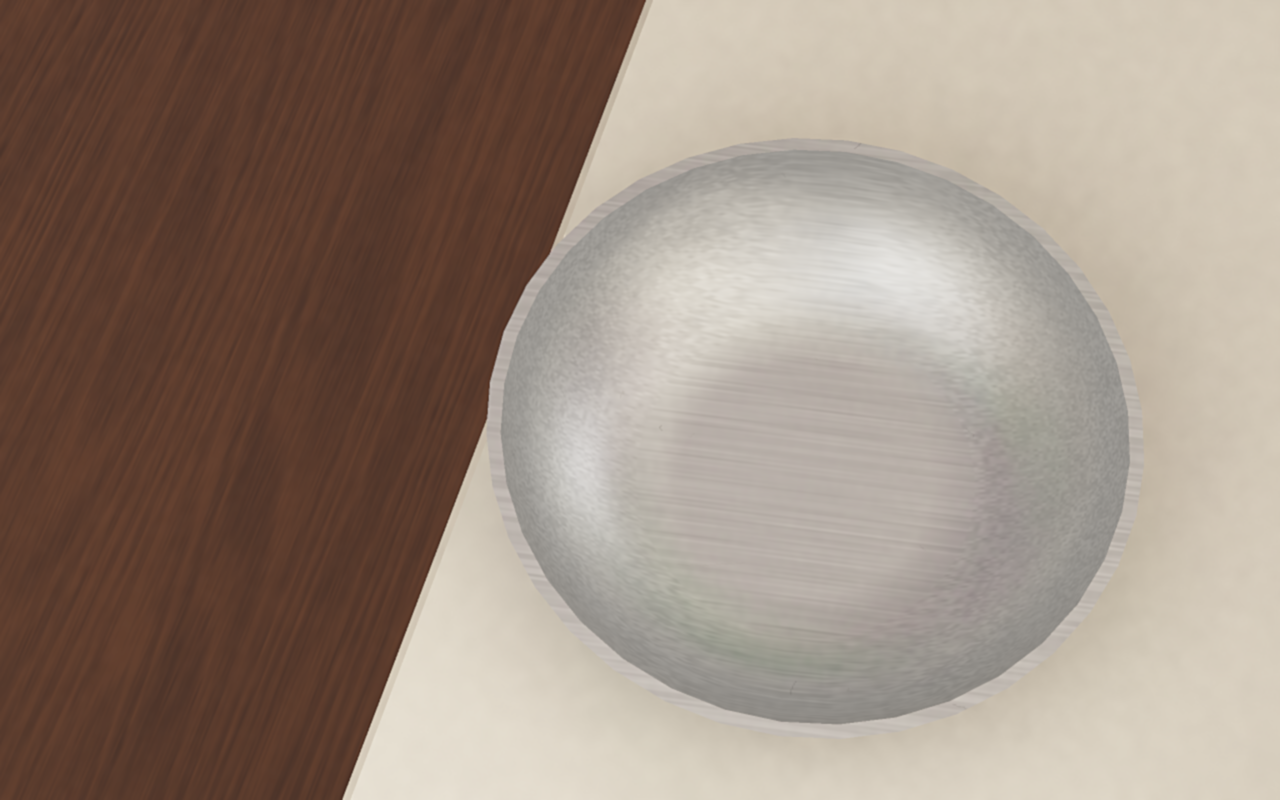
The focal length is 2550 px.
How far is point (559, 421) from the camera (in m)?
0.560
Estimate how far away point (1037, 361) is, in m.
0.567
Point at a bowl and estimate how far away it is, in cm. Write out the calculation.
Pixel: (815, 438)
Edges: (487, 422), (1143, 454)
Span in pixels = √((1143 − 487)² + (454 − 422)²) = 657 px
Real span ≈ 13.8 cm
Distance from the camera = focal length × real span ÷ span in pixels = 2550 × 13.8 ÷ 657 = 53.6 cm
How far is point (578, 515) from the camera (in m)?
0.554
